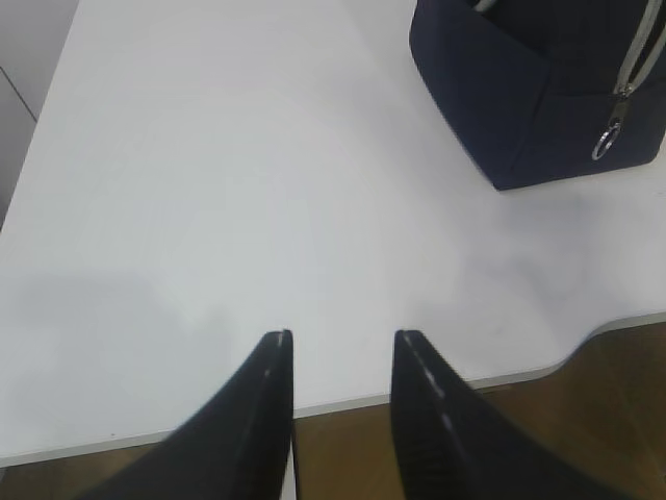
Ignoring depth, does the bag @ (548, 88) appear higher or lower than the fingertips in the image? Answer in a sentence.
In the image, the bag @ (548, 88) appears higher than the fingertips.
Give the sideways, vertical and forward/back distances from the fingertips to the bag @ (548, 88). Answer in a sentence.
The TCP reaches the bag after a tool-frame translation of 5.5 in right, 1.5 in up and 10.1 in forward.
